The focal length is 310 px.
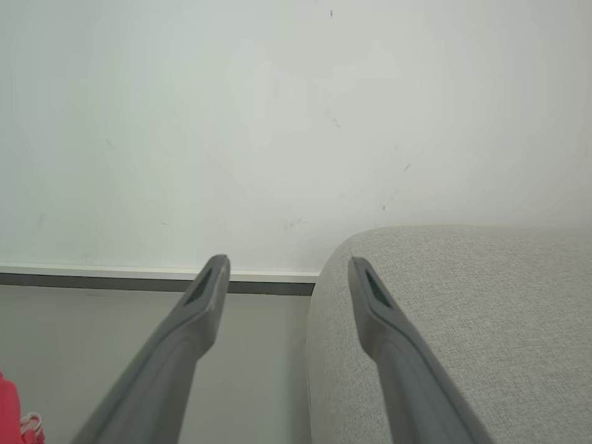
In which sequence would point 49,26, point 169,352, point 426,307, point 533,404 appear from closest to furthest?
1. point 169,352
2. point 533,404
3. point 426,307
4. point 49,26

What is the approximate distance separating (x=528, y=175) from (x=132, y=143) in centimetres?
80.8

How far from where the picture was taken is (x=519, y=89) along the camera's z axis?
0.556m

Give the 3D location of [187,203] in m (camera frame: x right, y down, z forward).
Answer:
(-0.235, -0.040, 0.651)

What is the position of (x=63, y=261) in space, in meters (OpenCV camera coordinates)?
(-0.569, 0.097, 0.712)

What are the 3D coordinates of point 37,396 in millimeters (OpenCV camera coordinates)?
(-470, 314, 498)

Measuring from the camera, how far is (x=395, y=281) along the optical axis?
31.4 centimetres

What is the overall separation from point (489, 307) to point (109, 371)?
2.127 ft

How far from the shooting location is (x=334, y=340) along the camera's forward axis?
313 millimetres

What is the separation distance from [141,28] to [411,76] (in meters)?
0.460

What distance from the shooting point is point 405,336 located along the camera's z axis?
0.075m

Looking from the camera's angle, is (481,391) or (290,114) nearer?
(481,391)

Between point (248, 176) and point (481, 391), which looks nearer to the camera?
point (481, 391)

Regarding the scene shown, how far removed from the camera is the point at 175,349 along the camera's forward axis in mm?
73

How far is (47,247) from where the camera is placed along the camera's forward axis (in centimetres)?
69.3

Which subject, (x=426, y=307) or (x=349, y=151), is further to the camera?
(x=349, y=151)

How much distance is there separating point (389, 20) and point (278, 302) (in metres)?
0.615

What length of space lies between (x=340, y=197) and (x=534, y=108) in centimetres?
39.7

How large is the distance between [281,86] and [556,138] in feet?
1.796

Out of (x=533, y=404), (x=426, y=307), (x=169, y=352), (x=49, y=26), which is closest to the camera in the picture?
(x=169, y=352)

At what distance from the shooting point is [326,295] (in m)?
0.380

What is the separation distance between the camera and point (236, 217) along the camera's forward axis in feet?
2.202

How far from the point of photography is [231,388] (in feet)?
1.784
